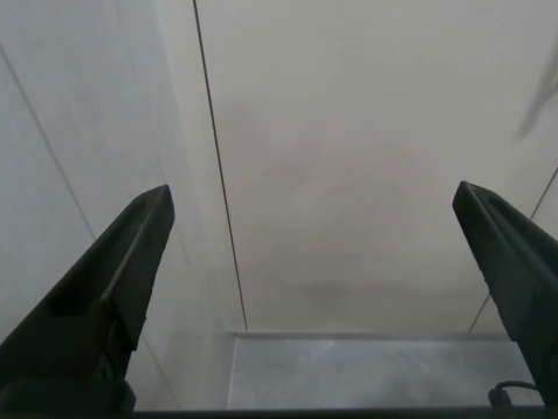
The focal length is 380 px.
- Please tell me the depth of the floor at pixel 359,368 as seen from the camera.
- 0.731 m
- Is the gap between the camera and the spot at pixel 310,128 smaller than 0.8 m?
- yes
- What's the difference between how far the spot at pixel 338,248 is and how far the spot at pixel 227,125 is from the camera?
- 0.133 m
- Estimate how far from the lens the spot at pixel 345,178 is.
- 0.450 m
